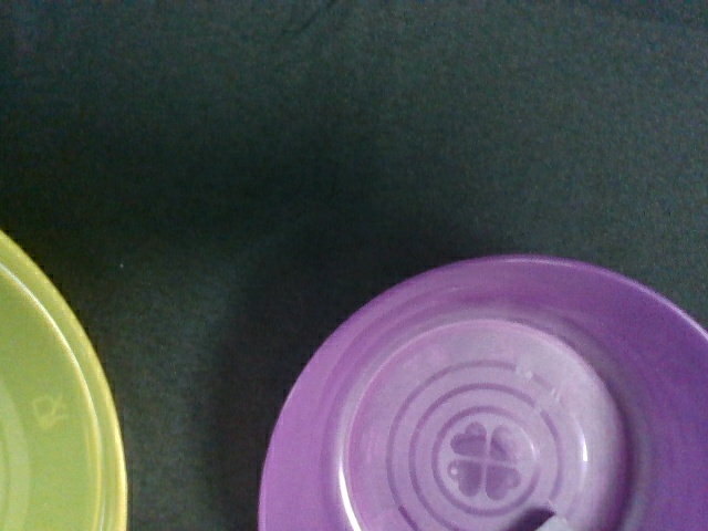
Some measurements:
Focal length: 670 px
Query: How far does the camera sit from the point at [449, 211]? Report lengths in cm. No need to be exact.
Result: Estimated at 20 cm.
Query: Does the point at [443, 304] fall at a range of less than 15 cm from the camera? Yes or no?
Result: No.
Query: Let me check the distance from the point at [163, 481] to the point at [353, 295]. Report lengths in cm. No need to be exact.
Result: Close to 8 cm.
